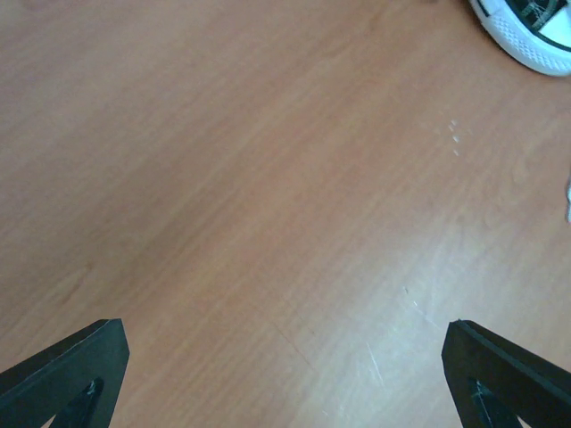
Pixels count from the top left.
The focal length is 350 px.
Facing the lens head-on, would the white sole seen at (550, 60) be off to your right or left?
left
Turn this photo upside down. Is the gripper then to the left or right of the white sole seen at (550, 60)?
right
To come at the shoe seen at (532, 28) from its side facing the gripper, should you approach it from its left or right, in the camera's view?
left
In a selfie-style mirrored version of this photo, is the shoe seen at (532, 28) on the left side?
yes
